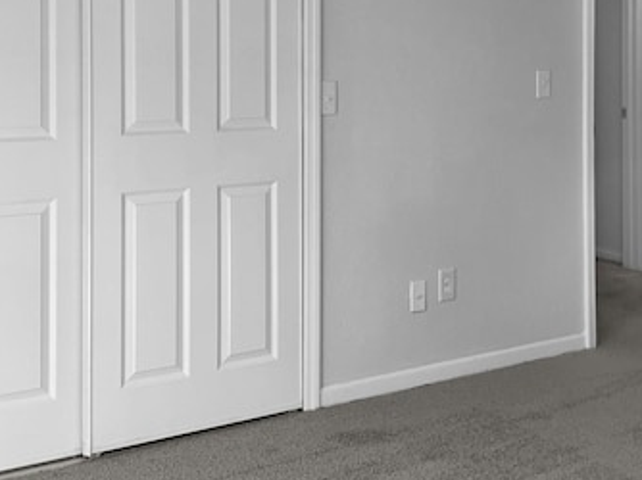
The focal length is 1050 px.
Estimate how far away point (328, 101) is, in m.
3.691
